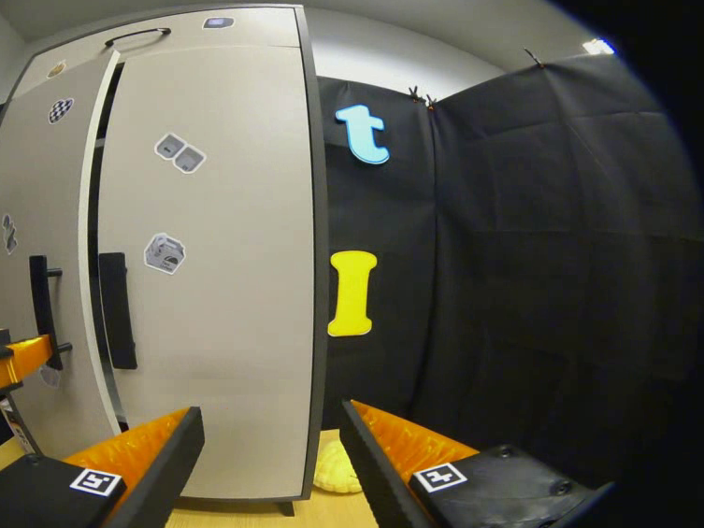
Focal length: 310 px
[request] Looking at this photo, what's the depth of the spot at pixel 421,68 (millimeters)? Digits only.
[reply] 1157
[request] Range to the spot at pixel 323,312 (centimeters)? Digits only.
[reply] 35.2
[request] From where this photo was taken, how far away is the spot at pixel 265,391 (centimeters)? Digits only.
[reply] 32.4
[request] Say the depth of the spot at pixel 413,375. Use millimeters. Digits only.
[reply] 1125
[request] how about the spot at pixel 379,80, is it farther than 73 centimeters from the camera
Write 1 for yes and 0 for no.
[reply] 1
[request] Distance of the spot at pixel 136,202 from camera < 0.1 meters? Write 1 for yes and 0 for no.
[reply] 0
